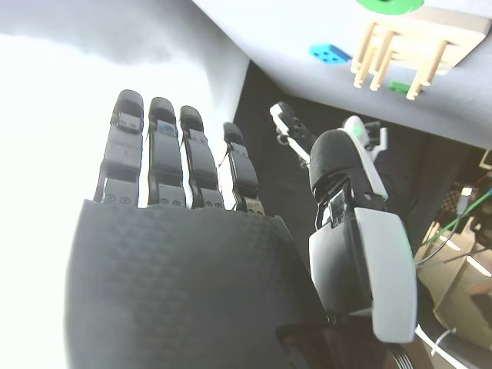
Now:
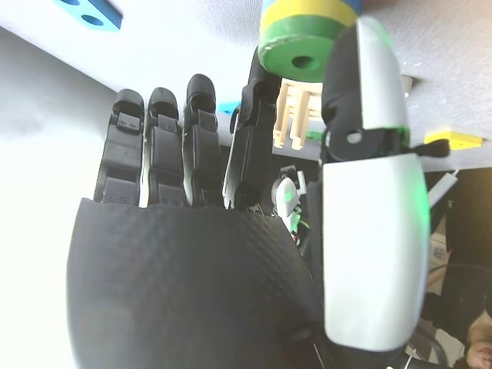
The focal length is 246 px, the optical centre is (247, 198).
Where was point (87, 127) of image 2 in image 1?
[197, 62]
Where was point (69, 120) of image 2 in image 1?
[186, 53]
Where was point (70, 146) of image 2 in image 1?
[183, 75]
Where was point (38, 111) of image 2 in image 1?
[167, 43]
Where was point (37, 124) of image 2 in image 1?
[165, 53]
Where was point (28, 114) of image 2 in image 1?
[161, 44]
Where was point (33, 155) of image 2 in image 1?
[159, 78]
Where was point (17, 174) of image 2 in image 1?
[148, 91]
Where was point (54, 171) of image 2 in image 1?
[171, 93]
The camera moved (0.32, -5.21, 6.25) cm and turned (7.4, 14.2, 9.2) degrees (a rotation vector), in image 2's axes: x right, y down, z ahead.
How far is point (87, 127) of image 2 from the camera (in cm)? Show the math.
In image 1: (197, 62)
Lens distortion: too large to triangulate
Depth by eye ≈ 29.9 cm
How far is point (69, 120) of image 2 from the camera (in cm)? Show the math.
In image 1: (186, 53)
Lens distortion: too large to triangulate
Depth by eye ≈ 27.5 cm
